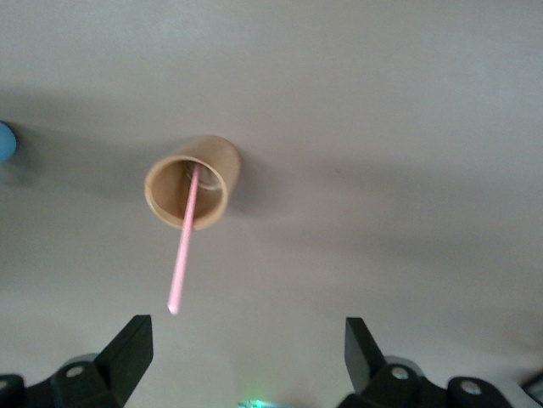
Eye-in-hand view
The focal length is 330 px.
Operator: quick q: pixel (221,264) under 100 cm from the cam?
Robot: Yes
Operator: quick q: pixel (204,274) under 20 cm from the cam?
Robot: No
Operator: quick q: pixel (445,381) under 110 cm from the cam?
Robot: Yes
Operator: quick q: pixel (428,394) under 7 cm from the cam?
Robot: No
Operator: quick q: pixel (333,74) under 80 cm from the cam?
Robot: Yes
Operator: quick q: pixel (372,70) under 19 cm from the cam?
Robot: No
